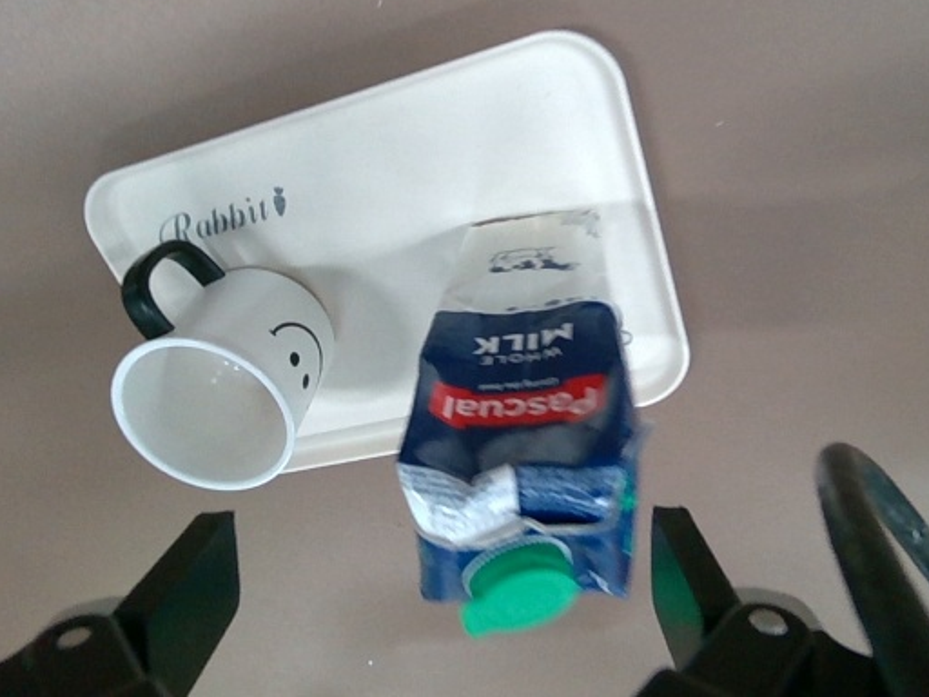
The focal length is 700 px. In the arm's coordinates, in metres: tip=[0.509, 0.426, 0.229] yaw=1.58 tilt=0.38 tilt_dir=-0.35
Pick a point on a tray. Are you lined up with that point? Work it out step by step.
Tray: pixel (416, 173)
Spot straight below the gripper: (525, 183)
Gap right in the image ≈ -0.057 m
Gap up in the image ≈ 0.004 m
Image right, in the arm's axes = (cos(yaw), sin(yaw)) = (cos(1.58), sin(1.58)) = (-0.009, 1.000)
Image up, in the arm's axes = (-sin(yaw), cos(yaw)) = (-1.000, -0.009)
Move = gap right × image right + gap up × image up = -0.057 × (-0.009, 1.000) + 0.004 × (-1.000, -0.009) = (-0.003, -0.057) m
New position = tip + move = (0.509, 0.426) + (-0.003, -0.057) = (0.506, 0.369) m
Length of the move = √((-0.003)² + (-0.057)²) = 0.057 m
Lined up (within 0.02 m)? 0.057 ≥ 0.02, so no
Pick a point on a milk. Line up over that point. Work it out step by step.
Milk: pixel (523, 414)
Spot straight below the gripper: (525, 183)
Gap right in the image ≈ 0.014 m
Gap up in the image ≈ -0.010 m
Image right, in the arm's axes = (cos(yaw), sin(yaw)) = (cos(1.58), sin(1.58)) = (-0.009, 1.000)
Image up, in the arm's axes = (-sin(yaw), cos(yaw)) = (-1.000, -0.009)
Move = gap right × image right + gap up × image up = 0.014 × (-0.009, 1.000) + (-0.010) × (-1.000, -0.009) = (0.010, 0.014) m
New position = tip + move = (0.509, 0.426) + (0.010, 0.014) = (0.519, 0.440) m
Length of the move = √(0.010² + 0.014²) = 0.017 m
Lined up to begin with (within 0.02 m)? 0.017 < 0.02, so yes
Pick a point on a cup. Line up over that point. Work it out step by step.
Cup: pixel (224, 380)
Spot straight below the gripper: (525, 183)
Gap right in the image ≈ -0.169 m
Gap up in the image ≈ -0.113 m
Image right, in the arm's axes = (cos(yaw), sin(yaw)) = (cos(1.58), sin(1.58)) = (-0.009, 1.000)
Image up, in the arm's axes = (-sin(yaw), cos(yaw)) = (-1.000, -0.009)
Move = gap right × image right + gap up × image up = -0.169 × (-0.009, 1.000) + (-0.113) × (-1.000, -0.009) = (0.115, -0.168) m
New position = tip + move = (0.509, 0.426) + (0.115, -0.168) = (0.624, 0.258) m
Length of the move = √(0.115² + (-0.168)²) = 0.204 m
Lined up to begin with (within 0.02 m)? 0.204 ≥ 0.02, so no
